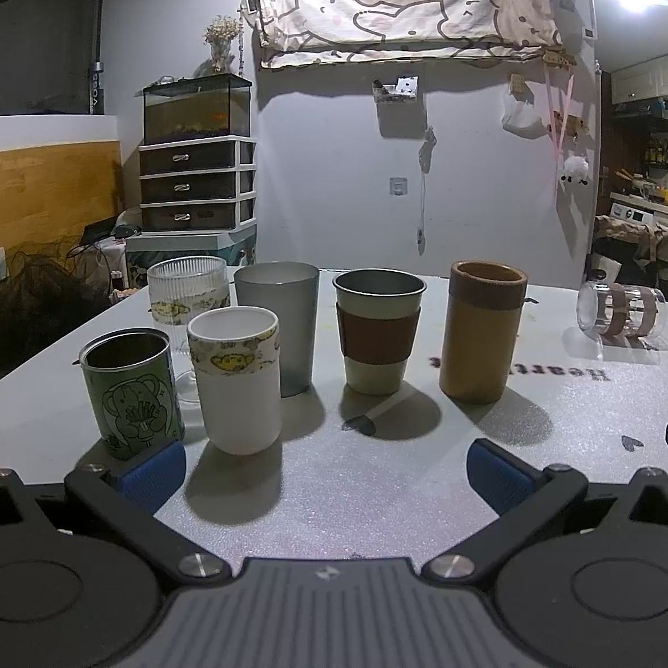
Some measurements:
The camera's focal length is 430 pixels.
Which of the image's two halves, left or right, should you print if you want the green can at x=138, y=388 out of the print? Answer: right
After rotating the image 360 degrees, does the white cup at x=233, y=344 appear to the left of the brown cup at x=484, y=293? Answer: yes
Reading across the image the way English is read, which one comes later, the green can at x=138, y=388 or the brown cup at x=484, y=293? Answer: the brown cup
